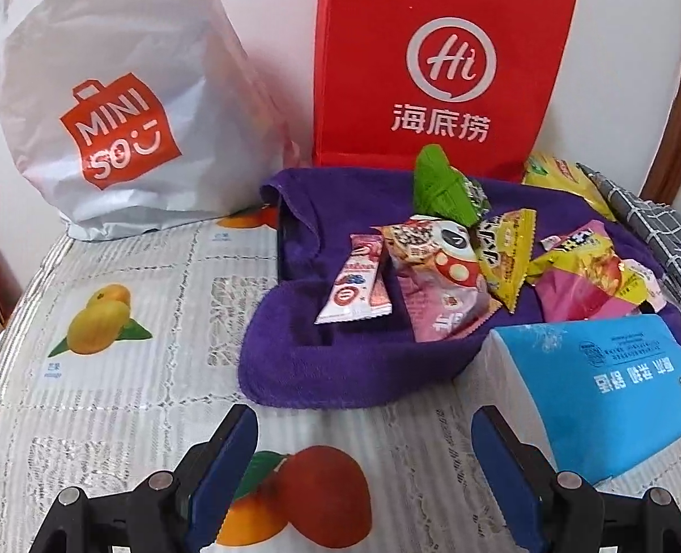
| farther target (the purple towel at 313,361, the white plastic bag at 115,94) | white plastic bag |
| the desk at 143,424 depth estimate (centimetres) | 15.5 |
| depth order the red paper bag at 439,56 vs the surface at 613,455 - farther | red paper bag at 439,56 |
| the surface at 150,191 to the surface at 310,470 depth separation (centimetres) | 11.2 |
| distance from camera to the tissue pack at 620,395 (centimetres) | 11.4 |
| the surface at 203,396 depth (from camera) (centimetres) | 17.2 |
| the surface at 620,379 vs the surface at 537,217 nearer | surface at 620,379 |
| range the desk at 143,424 to the tissue pack at 620,395 (centimetres) | 24.2 |
